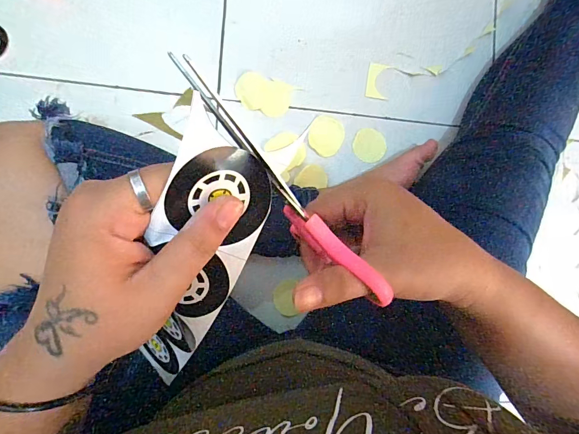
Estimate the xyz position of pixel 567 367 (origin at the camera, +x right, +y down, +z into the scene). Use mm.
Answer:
(172, 94, 223)

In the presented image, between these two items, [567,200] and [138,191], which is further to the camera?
[567,200]

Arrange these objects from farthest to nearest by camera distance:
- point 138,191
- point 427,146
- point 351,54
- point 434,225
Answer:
point 351,54, point 427,146, point 434,225, point 138,191

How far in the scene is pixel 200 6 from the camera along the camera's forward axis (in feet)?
1.586

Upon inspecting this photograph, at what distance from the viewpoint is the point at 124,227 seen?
0.482 feet

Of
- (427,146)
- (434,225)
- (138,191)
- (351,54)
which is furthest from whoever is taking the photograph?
(351,54)

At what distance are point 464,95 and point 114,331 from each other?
1.804 feet

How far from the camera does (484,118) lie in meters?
0.448

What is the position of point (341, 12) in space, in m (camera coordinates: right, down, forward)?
(0.073, -0.286, 0.503)

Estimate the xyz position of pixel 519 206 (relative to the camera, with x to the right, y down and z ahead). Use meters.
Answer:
(0.246, -0.012, 0.384)

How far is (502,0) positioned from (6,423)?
0.742 m

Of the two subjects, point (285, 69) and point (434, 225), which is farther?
point (285, 69)

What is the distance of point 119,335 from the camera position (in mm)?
152

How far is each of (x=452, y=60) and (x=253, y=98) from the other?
0.968 feet

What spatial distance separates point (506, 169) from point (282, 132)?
27.3 centimetres

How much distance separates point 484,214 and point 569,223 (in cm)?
26.8

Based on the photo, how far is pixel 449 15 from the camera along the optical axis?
0.529 meters

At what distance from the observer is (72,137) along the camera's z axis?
0.333 meters

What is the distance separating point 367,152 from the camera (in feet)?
1.665

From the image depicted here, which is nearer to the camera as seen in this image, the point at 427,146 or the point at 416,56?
the point at 427,146

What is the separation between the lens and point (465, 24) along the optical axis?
532 mm

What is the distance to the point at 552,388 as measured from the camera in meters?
0.226

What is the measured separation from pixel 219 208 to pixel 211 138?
0.099ft
